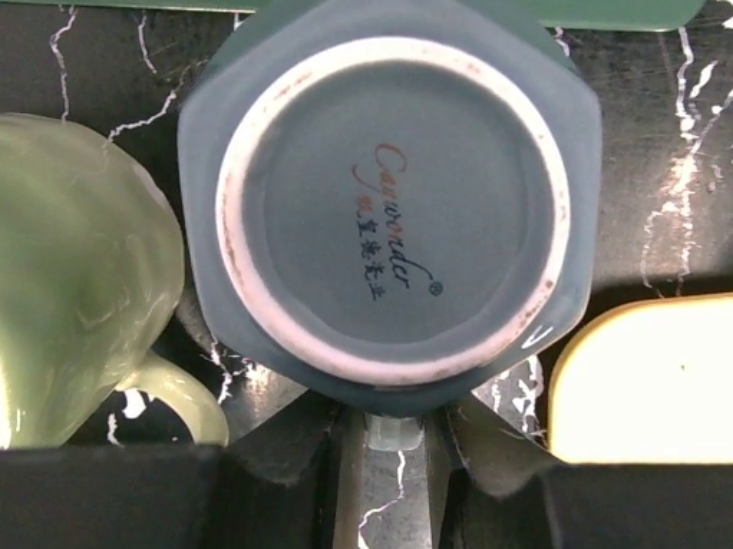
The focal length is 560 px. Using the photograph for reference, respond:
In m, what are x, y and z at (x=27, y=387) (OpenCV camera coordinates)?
(-0.066, 0.022, 0.112)

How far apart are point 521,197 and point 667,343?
16.5 centimetres

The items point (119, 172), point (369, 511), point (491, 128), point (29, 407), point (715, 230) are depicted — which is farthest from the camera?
point (369, 511)

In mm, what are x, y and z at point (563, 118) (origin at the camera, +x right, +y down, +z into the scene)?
(25, -20, 71)

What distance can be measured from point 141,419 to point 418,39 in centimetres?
18.8

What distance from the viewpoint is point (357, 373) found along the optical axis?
7.8cm

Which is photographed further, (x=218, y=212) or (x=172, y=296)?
(x=172, y=296)

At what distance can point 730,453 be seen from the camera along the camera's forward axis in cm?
21.6

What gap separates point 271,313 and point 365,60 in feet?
0.110

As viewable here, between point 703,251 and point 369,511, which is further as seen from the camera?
point 369,511

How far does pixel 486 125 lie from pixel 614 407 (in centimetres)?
17.8

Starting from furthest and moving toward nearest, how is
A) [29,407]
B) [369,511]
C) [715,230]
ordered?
1. [369,511]
2. [715,230]
3. [29,407]

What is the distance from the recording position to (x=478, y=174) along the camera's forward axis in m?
0.068

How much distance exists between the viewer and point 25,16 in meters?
0.171

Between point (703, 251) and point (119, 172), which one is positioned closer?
point (119, 172)

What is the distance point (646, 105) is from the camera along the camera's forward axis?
0.177 meters

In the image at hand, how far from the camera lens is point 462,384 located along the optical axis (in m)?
0.082

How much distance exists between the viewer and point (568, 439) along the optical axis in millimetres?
211

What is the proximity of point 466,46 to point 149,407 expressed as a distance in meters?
0.186

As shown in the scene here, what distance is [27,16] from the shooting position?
0.560 ft

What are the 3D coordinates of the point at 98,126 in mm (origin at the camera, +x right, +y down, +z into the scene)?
(-83, -46, 180)

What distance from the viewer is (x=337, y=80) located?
0.067 meters

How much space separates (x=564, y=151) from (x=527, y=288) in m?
0.018
